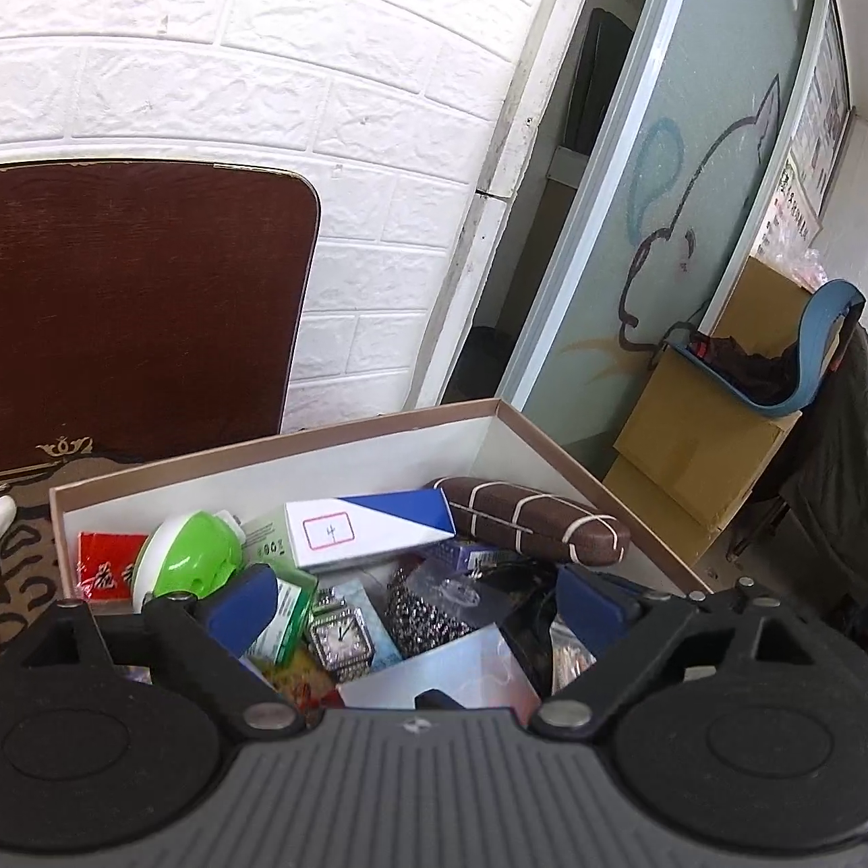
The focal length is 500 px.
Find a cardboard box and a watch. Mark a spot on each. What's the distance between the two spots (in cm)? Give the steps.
Cardboard box: at (313, 534), depth ≈ 23.1 cm
Watch: at (342, 647), depth ≈ 21.5 cm
Offset across the image ≈ 5.2 cm
Depth offset = 23.1 - 21.5 = 1.6 cm
Total distance = √(offset across the image² + depth offset²) = √(5.2² + 1.6²) = 5.4 cm
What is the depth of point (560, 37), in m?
0.38
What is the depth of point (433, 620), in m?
0.25
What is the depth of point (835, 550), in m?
1.06
